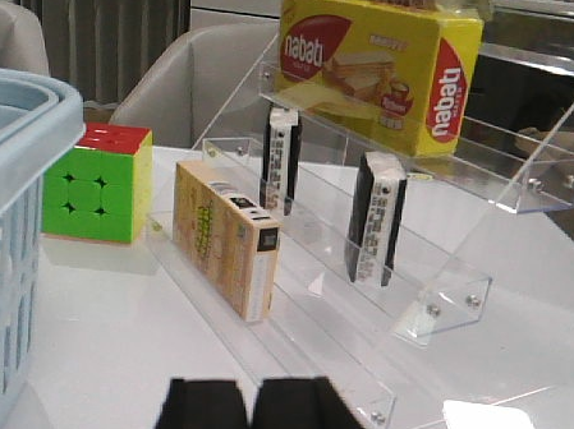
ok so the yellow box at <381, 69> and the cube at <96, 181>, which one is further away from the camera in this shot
The cube lies farther out.

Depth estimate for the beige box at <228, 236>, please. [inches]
About 19.3 inches.

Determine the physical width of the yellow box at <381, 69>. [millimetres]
Maybe 91 millimetres.

